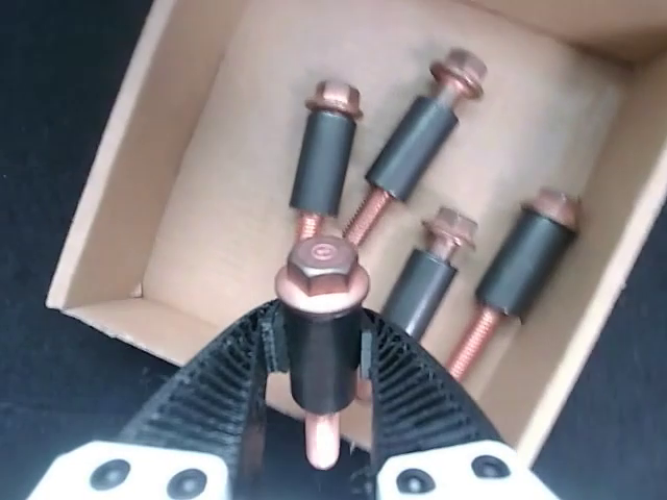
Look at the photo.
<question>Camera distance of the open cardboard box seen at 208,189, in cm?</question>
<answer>roughly 17.9 cm</answer>
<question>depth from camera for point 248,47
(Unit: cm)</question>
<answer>roughly 17.6 cm</answer>
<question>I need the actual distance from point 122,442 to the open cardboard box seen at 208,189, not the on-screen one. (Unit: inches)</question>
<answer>roughly 4.4 in</answer>
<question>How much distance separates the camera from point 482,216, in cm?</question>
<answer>roughly 17.0 cm</answer>
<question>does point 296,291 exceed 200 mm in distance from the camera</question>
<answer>nope</answer>
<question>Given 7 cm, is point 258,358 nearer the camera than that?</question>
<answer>nope</answer>
